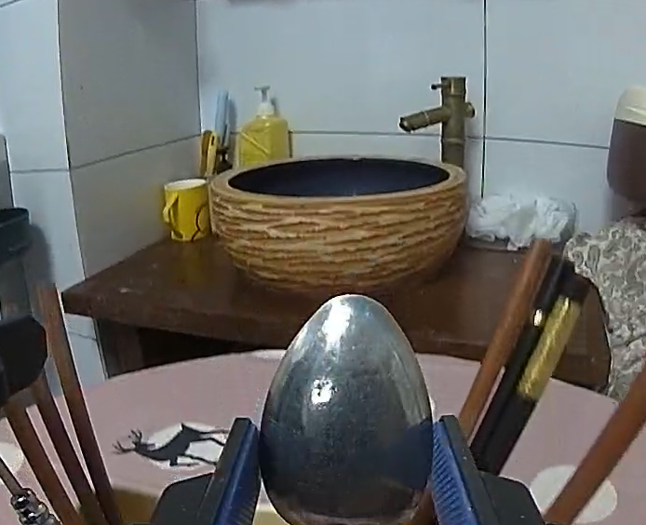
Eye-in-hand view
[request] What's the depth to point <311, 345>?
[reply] ~12.1 centimeters
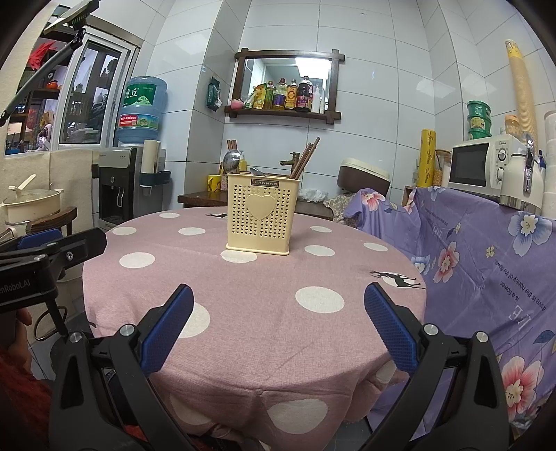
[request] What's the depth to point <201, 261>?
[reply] ~36.6 centimeters
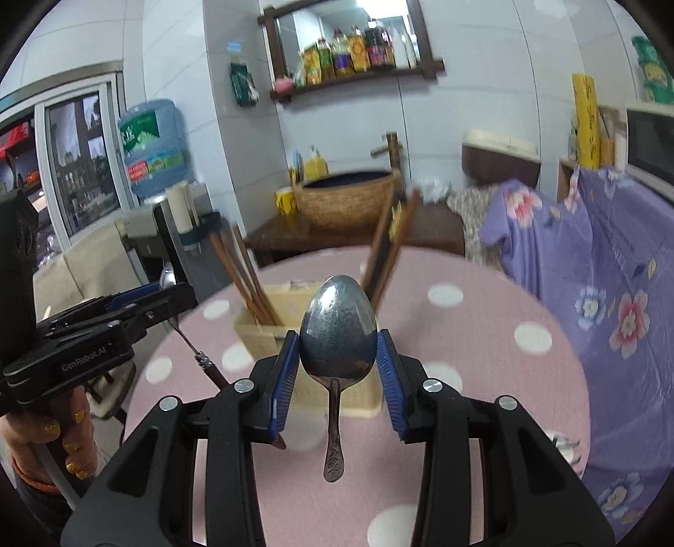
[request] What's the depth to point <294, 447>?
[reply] ~25.8 centimeters
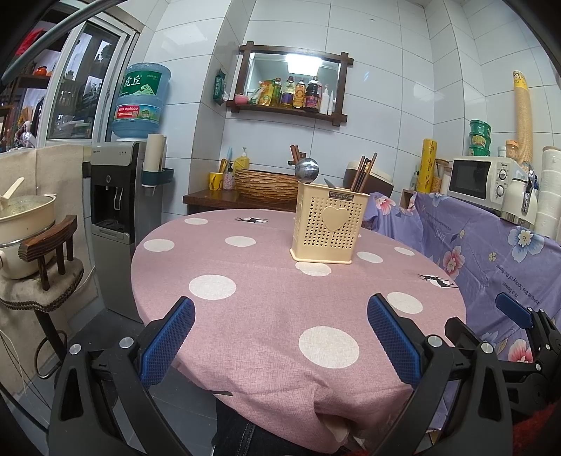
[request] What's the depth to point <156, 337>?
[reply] ~7.1 centimeters
